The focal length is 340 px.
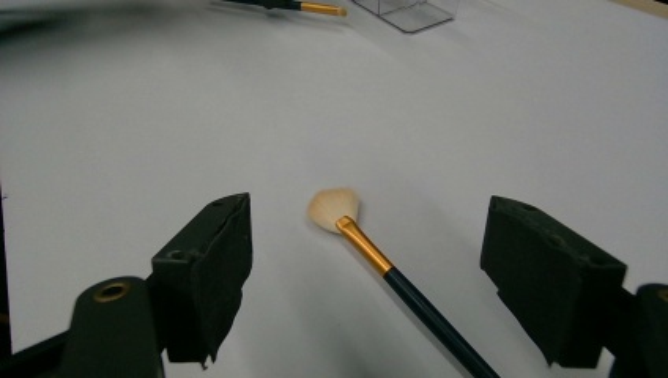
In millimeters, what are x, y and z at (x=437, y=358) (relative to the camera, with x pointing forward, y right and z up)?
(132, 40, -65)

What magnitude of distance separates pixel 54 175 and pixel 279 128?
0.138 metres

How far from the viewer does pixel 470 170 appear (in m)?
0.193

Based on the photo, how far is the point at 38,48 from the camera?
0.303 m

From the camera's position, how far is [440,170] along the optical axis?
194mm

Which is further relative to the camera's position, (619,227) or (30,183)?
(30,183)

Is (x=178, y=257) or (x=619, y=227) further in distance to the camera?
(x=619, y=227)

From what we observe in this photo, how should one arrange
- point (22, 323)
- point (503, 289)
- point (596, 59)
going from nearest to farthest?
point (503, 289)
point (22, 323)
point (596, 59)

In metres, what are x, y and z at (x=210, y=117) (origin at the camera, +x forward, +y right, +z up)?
(0.233, -0.084, 0.049)

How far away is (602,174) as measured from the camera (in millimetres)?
187

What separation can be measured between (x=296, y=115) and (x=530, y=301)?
0.183 metres

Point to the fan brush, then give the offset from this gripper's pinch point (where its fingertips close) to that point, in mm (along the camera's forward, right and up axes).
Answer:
[371, 249], offset (45, 8, -21)

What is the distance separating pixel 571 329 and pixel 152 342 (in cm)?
7.7

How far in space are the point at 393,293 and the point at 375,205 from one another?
48 millimetres

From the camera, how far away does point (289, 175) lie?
0.196 meters

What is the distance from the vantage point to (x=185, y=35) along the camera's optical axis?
0.312 m

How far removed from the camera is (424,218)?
6.83 inches

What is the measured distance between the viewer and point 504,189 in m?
0.183
